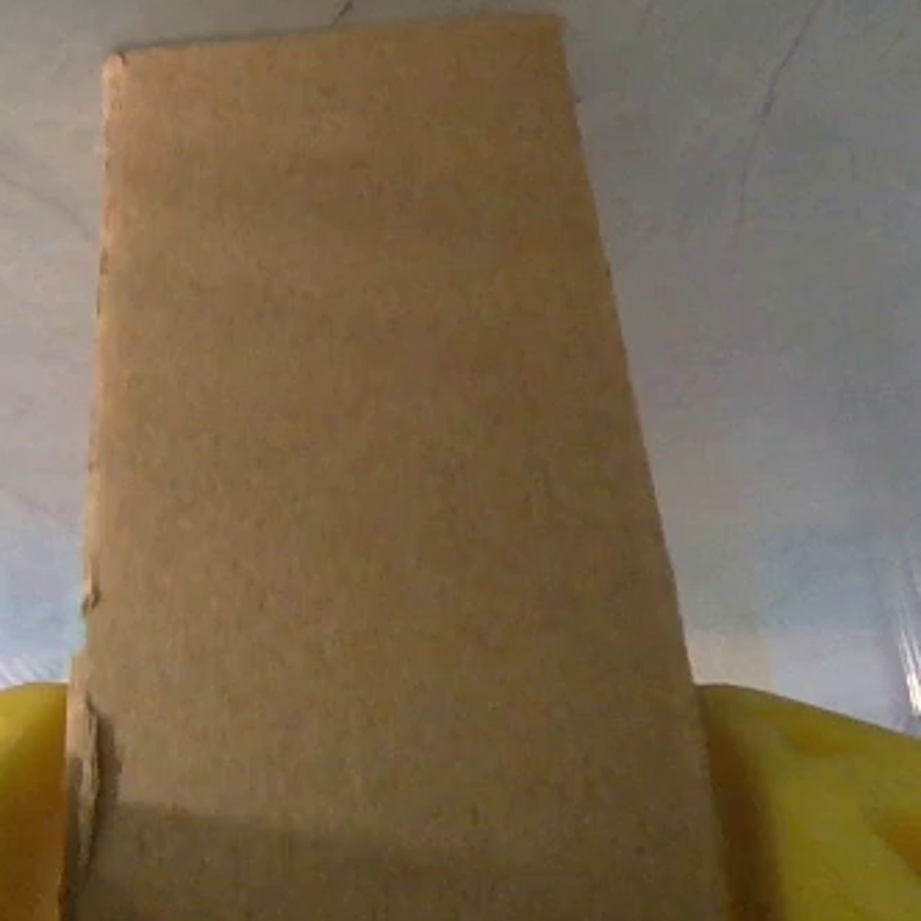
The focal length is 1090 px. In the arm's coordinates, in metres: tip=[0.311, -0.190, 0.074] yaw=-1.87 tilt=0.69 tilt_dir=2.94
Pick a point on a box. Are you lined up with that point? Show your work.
Box: at (362, 520)
Where the gripper would land if it went straight down: (330, 172)
Gap right in the image ≈ 0.000 m
Gap up in the image ≈ 0.022 m (as if seen from straight overhead; perspective puts the point's pixel below the landing spot)
Image right, in the arm's axes = (cos(yaw), sin(yaw)) = (cos(-1.87), sin(-1.87)) = (-0.295, -0.956)
Image up, in the arm's axes = (-sin(yaw), cos(yaw)) = (0.956, -0.295)
Move = gap right × image right + gap up × image up = 0.000 × (-0.295, -0.956) + 0.022 × (0.956, -0.295) = (0.021, -0.006) m
New position = tip + move = (0.311, -0.190) + (0.021, -0.006) = (0.332, -0.196) m
Length of the move = √(0.021² + (-0.006)²) = 0.022 m
Lined up (within 0.02 m)? 0.022 ≥ 0.02, so no
